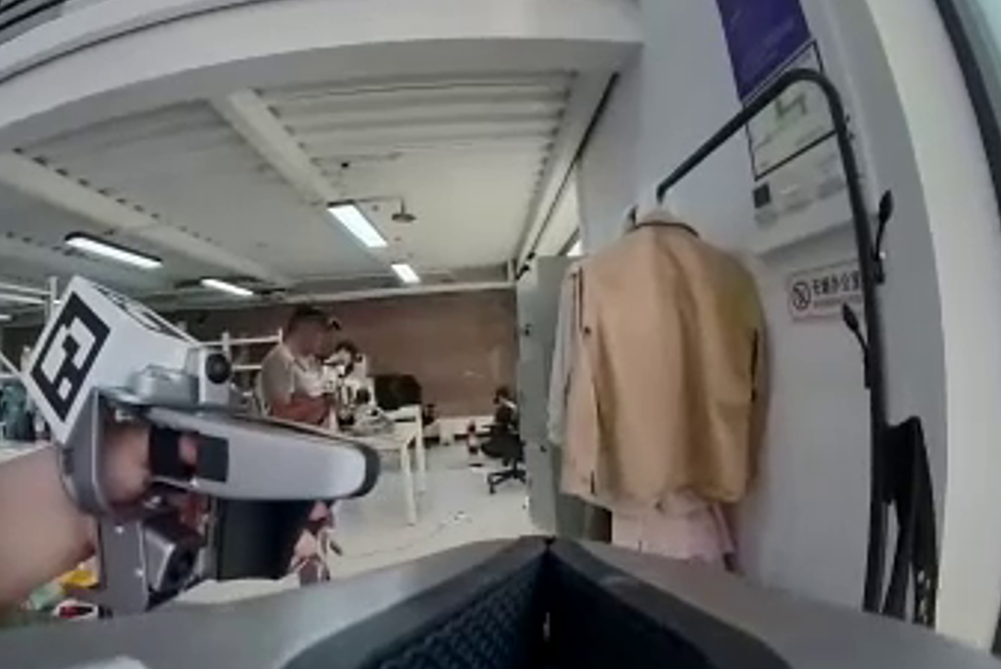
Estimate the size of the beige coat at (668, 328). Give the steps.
Physical span ≈ 72.7 cm
Edges: (659, 497), (674, 221)
Span in pixels = sqrt((674 - 659)^2 + (497 - 221)^2) = 276 px
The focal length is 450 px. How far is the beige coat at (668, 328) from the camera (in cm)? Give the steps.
Depth = focal length * physical span / span in pixels = 450 * 72.7 / 276 = 118.5 cm
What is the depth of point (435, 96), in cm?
253.3
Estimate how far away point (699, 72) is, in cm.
128.8
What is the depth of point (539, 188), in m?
4.243
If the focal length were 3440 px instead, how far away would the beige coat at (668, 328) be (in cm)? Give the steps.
Depth = focal length * physical span / span in pixels = 3440 * 72.7 / 276 = 906.1 cm
